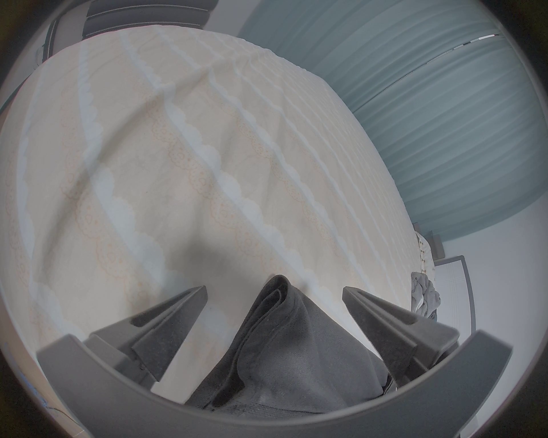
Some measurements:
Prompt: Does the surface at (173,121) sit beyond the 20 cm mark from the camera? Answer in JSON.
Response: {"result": false}

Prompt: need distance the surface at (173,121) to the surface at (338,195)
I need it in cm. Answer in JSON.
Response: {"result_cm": 23.3}

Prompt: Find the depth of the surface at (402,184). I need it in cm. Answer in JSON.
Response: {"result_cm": 109.6}

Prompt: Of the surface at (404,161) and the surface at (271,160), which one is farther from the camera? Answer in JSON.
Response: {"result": "surface at (404,161)"}

